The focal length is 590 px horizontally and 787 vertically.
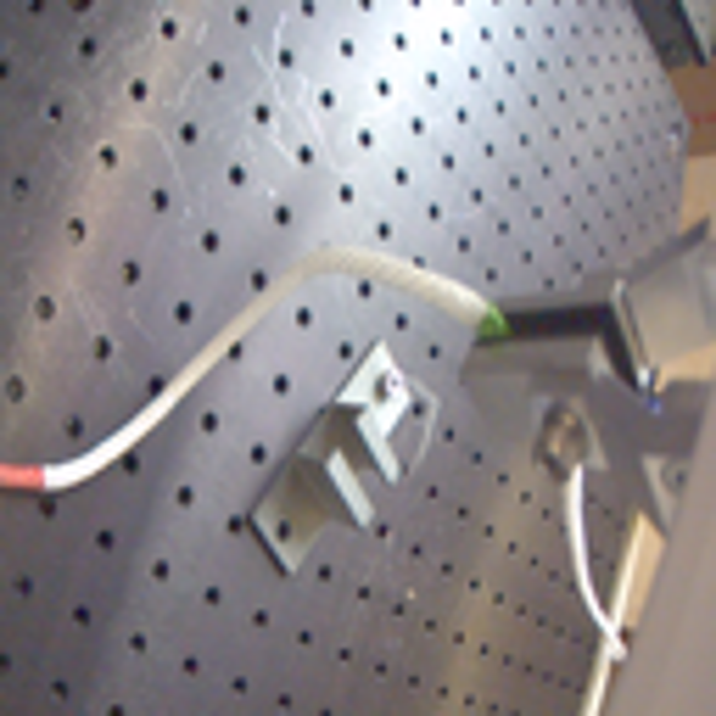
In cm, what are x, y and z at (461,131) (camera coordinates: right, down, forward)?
(5.3, -9.4, 30.7)

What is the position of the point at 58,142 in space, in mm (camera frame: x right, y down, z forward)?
(-112, -61, 190)

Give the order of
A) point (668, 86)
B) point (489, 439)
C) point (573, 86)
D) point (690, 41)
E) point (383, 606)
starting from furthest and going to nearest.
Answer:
point (690, 41) > point (668, 86) > point (573, 86) > point (489, 439) > point (383, 606)

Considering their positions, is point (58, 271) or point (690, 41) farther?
point (690, 41)

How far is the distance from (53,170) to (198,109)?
0.06m

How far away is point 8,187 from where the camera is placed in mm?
201

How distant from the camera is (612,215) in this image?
15.75 inches

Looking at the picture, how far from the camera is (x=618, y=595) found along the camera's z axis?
1.320ft

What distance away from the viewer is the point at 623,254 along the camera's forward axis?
410 mm

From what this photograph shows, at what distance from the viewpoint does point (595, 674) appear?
401 millimetres

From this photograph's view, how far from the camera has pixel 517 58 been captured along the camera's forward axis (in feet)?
1.10

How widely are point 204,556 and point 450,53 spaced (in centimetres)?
22.9

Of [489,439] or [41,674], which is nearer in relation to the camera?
[41,674]

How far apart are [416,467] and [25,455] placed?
7.20 inches

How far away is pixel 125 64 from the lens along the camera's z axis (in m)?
0.20

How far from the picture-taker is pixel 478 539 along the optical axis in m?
0.32

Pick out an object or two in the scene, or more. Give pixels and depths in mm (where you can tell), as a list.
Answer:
- grey clip (349, 455): 258 mm
- cable (254, 321)

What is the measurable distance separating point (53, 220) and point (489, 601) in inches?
10.73
